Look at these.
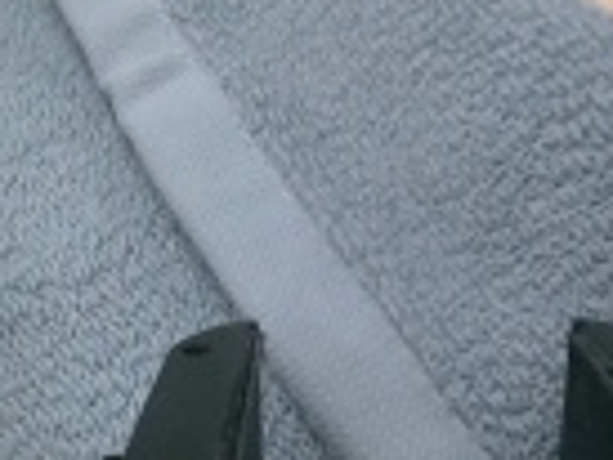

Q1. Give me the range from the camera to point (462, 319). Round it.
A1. Roughly 11cm.

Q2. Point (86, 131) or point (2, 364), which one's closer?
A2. Point (2, 364).

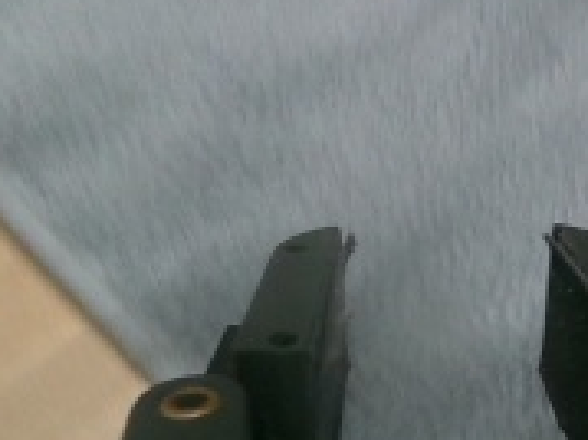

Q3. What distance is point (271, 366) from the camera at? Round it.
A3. Roughly 7cm.

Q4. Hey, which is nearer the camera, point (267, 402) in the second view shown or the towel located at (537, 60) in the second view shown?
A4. Point (267, 402) in the second view shown.

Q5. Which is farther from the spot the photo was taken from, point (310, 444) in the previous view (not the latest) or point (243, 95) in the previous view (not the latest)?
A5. Point (243, 95) in the previous view (not the latest).

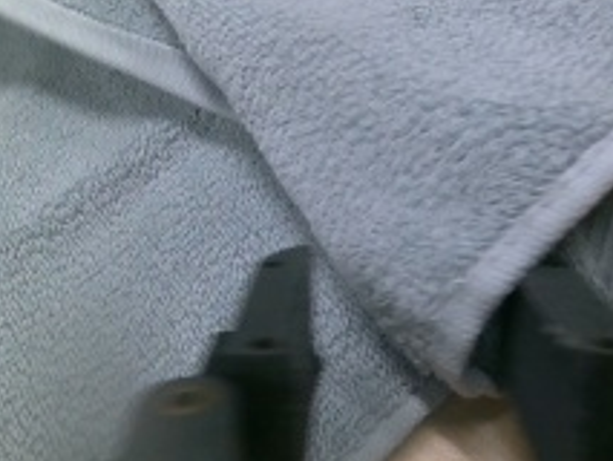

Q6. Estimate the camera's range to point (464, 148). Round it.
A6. Roughly 9cm.

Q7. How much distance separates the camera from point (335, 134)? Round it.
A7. Roughly 11cm.

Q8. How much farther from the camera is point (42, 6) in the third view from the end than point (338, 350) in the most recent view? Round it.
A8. 8cm.

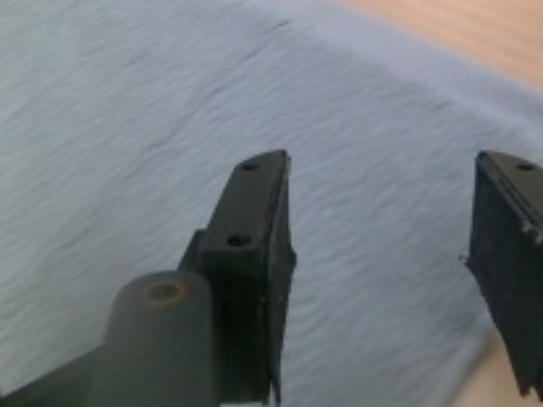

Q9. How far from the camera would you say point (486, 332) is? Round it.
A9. Roughly 12cm.

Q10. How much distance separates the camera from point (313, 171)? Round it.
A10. Roughly 16cm.

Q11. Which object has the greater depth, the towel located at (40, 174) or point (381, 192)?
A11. The towel located at (40, 174).

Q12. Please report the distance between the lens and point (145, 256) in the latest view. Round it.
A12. Roughly 16cm.

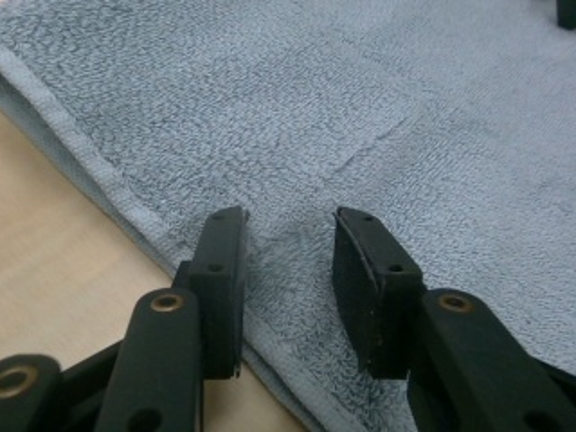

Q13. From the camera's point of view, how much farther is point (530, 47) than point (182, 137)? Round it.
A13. Roughly 12cm.

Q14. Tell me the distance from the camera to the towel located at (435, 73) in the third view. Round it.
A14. Roughly 11cm.

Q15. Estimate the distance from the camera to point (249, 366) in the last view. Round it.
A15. Roughly 9cm.

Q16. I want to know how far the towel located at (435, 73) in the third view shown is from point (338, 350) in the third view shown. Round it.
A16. Roughly 5cm.

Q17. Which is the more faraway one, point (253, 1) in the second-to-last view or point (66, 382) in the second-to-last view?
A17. Point (253, 1) in the second-to-last view.

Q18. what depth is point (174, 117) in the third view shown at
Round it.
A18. Roughly 17cm.

